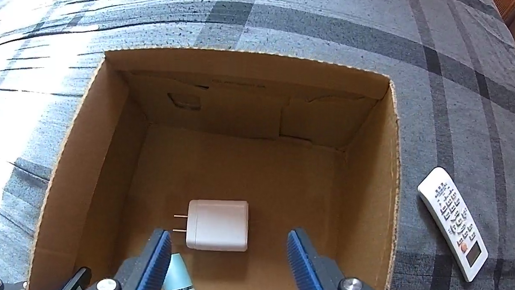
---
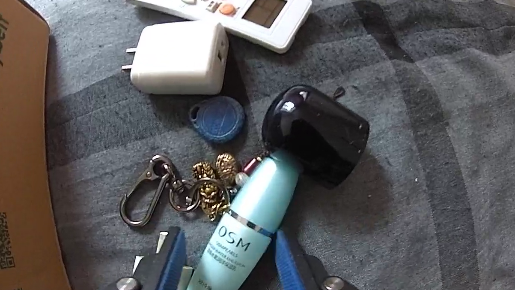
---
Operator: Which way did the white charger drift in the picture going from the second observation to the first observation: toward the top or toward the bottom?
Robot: toward the bottom
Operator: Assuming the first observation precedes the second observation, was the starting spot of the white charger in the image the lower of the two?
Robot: yes
